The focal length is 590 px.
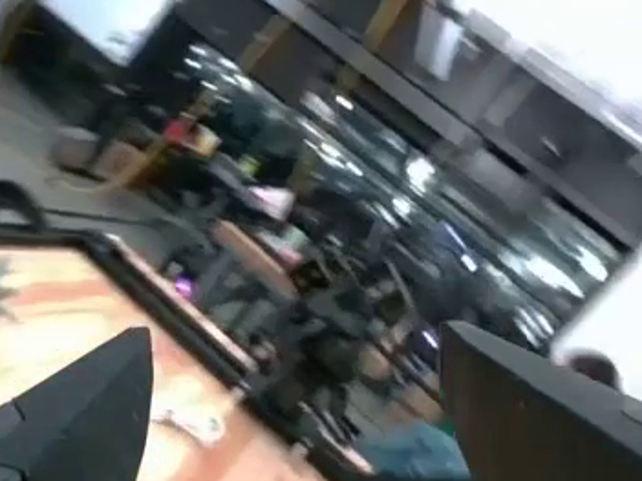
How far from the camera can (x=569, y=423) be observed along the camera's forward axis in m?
0.074

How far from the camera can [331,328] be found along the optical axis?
629mm

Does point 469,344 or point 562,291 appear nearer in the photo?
point 469,344

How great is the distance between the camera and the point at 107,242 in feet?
2.852

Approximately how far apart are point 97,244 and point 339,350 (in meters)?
0.385

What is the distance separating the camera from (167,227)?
3.795 meters

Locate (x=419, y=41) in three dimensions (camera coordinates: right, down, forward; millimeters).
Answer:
(561, -1164, 3575)

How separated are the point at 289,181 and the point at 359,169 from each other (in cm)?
42.9

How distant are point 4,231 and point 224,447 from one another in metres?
0.350

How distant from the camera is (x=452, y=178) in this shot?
3674 millimetres

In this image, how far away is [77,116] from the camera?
3865 millimetres

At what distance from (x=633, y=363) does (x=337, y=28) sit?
2558mm

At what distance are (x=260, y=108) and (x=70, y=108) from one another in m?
1.352

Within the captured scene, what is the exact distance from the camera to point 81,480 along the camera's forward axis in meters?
0.067

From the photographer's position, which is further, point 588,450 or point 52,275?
point 52,275

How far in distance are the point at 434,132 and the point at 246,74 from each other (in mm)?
1192

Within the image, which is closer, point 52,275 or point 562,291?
point 52,275

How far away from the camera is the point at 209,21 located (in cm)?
360.2

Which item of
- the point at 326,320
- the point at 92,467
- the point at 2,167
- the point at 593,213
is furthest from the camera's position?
the point at 593,213

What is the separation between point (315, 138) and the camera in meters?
3.662

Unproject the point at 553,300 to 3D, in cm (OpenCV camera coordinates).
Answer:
(134.9, 35.8, 369.6)

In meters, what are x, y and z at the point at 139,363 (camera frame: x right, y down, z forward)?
(-0.028, 0.019, 0.089)

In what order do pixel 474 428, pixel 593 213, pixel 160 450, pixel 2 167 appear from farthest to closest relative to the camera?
pixel 593 213 → pixel 2 167 → pixel 160 450 → pixel 474 428
